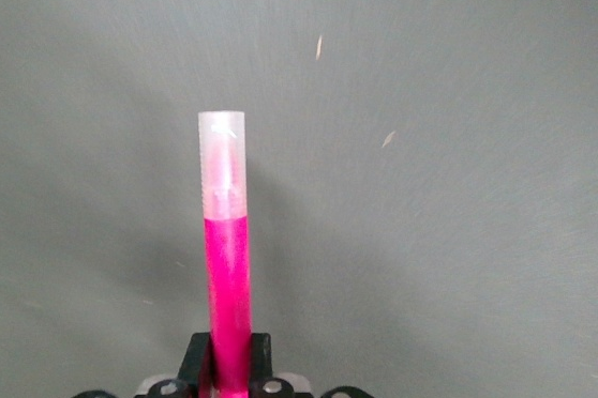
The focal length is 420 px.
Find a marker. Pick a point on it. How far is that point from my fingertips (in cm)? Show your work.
Where the fingertips would meet: pixel (232, 376), depth ~ 16.4 cm
Marker: pixel (220, 128), depth ~ 13.0 cm
Ahead = object depth - fingertip depth = 13.0 - 16.4 = -3.4 cm
Right of the fingertips ~ -0.2 cm
Down from the fingertips ~ -9.1 cm
Straight-line distance = sqrt(ahead**2 + right**2 + down**2) = sqrt((-3.4)**2 + (-0.2)**2 + (-9.1)**2) = 9.7 cm
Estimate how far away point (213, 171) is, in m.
0.132
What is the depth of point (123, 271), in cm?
23.0
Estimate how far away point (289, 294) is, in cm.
23.0
